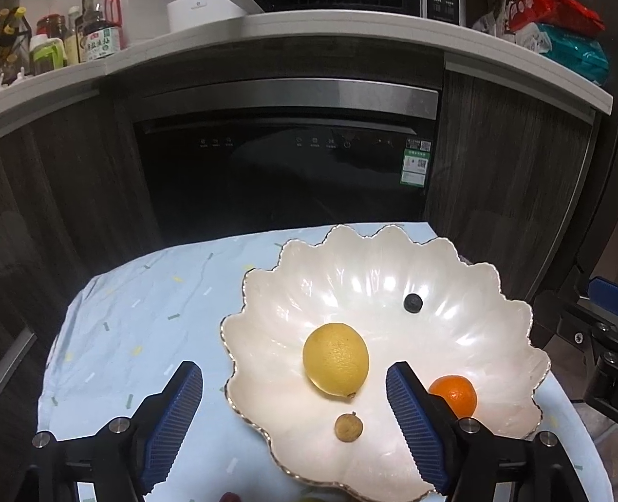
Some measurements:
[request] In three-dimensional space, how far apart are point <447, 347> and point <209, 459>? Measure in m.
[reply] ~0.250 metres
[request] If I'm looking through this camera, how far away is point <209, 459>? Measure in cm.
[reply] 18.5 centimetres from the camera.
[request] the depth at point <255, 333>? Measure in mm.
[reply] Roughly 245 millimetres.
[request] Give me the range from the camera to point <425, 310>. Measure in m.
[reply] Its depth is about 0.308 metres.
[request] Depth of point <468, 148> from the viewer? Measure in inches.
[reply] Depth: 17.0 inches.
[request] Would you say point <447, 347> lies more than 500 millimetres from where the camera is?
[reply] Nope
